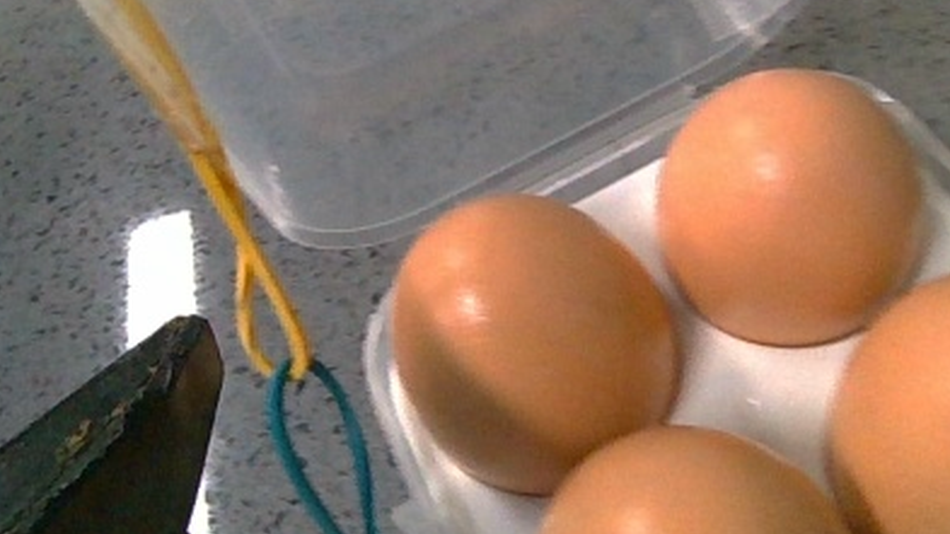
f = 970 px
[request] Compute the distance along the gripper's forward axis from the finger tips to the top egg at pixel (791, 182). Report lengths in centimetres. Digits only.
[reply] 4.3
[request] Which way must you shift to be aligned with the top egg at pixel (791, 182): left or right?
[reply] right
